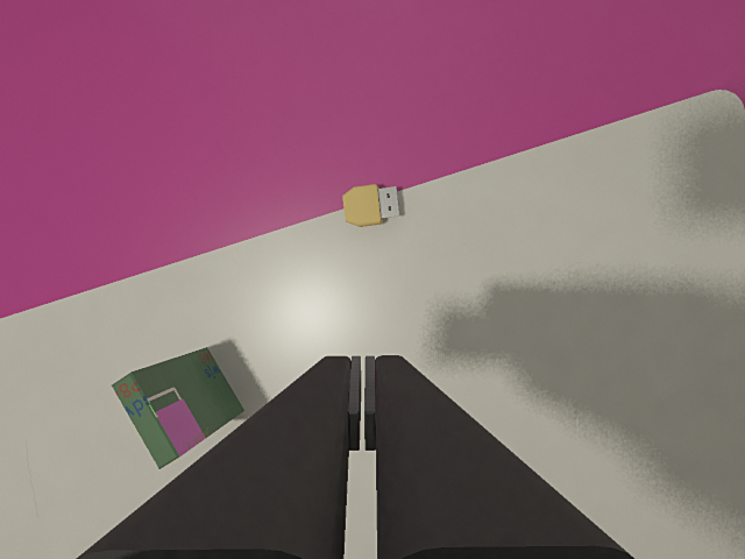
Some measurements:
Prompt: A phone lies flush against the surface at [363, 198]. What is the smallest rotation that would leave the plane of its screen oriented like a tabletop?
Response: 0°

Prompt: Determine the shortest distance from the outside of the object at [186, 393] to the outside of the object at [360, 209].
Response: 10.0 centimeters

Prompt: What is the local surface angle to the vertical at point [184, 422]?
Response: 0°

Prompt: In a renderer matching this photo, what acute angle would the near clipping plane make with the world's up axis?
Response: 81°

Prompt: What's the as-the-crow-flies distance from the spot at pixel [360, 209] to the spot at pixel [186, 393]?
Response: 11.6 centimeters

